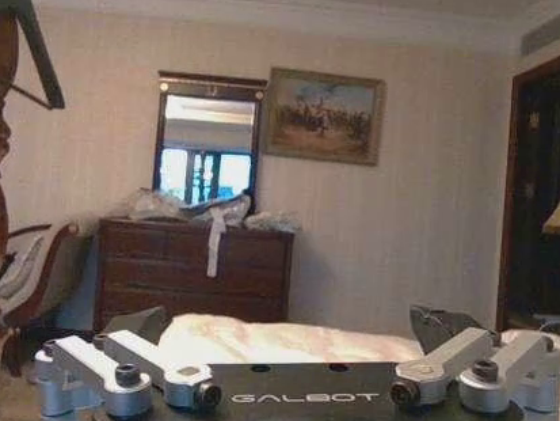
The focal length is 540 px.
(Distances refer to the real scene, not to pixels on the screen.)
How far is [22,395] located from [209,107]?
6.804 feet

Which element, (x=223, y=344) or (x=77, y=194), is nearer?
(x=223, y=344)

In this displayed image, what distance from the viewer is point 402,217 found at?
12.568 ft

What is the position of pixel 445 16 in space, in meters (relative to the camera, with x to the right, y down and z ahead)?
(1.192, -1.394, 3.841)

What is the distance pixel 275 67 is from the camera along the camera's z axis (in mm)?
3723

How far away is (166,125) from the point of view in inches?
142.02

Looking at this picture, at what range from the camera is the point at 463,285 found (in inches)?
152.67

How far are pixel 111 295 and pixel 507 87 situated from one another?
3087 mm

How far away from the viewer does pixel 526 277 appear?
3.695 metres

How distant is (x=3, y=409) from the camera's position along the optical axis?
2.429 metres

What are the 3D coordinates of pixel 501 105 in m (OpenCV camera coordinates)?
(1.601, -0.763, 3.898)

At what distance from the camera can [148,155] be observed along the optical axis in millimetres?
3644

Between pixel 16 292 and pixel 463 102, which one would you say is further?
pixel 463 102

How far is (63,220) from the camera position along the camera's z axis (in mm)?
3417

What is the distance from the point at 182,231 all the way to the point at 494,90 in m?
2.457

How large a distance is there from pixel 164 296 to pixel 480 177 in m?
2.368

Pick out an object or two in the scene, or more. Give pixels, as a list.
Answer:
- clothes hanger [3, 2]

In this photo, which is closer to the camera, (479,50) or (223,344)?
(223,344)
